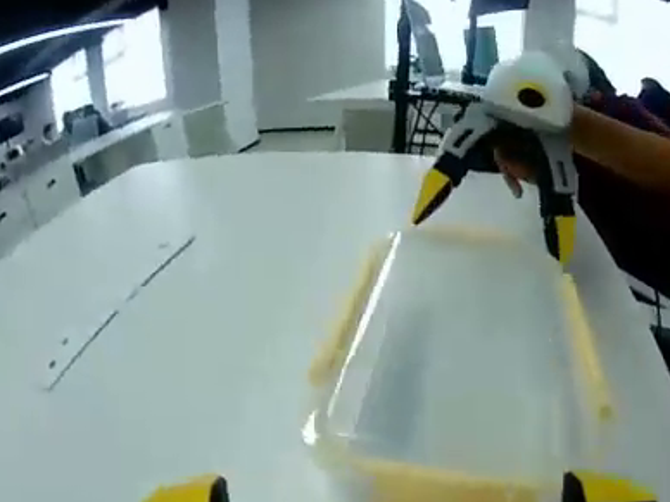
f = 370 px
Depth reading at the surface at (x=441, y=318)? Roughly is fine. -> 30 cm.
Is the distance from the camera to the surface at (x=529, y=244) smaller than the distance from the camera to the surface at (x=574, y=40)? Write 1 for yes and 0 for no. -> 1
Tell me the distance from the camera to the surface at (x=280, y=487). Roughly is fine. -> The depth is 18 cm.
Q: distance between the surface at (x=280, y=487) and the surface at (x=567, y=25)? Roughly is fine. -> I'd say 543 cm.
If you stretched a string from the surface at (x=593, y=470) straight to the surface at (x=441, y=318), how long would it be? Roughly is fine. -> The distance is about 18 cm.
